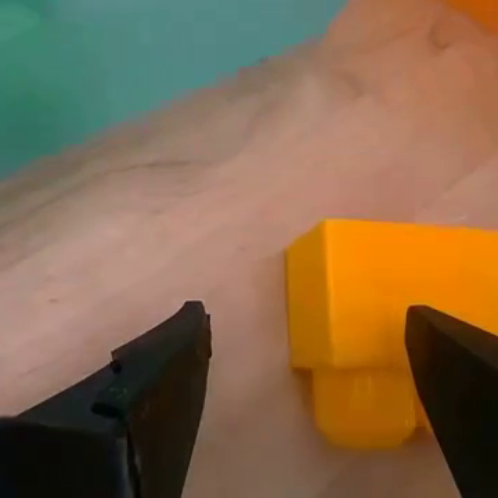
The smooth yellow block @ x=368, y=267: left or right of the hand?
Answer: Right
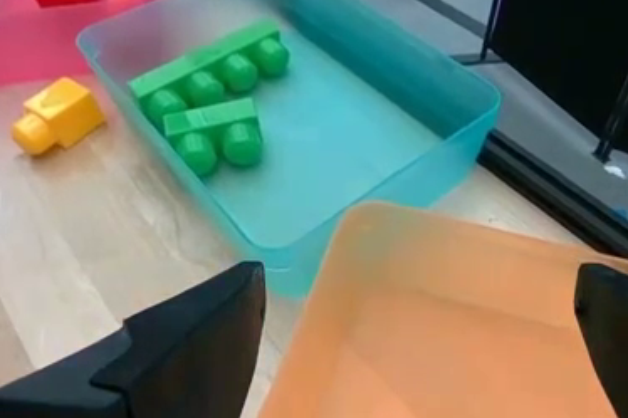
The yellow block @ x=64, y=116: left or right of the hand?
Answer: Left
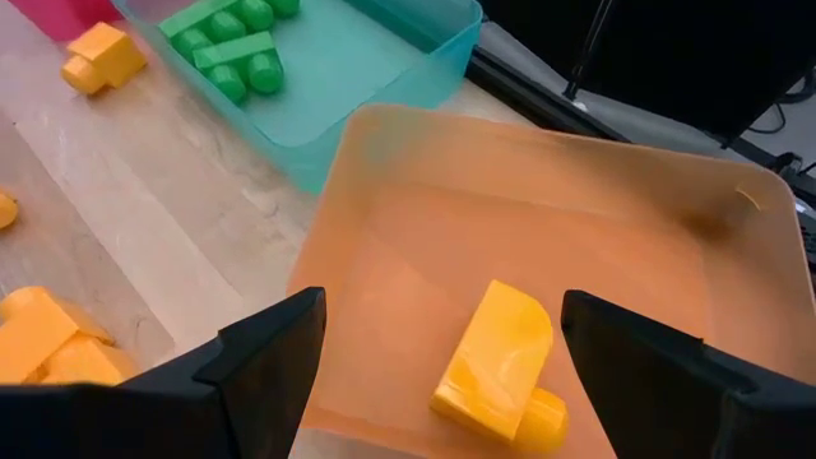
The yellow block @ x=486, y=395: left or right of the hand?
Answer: Right
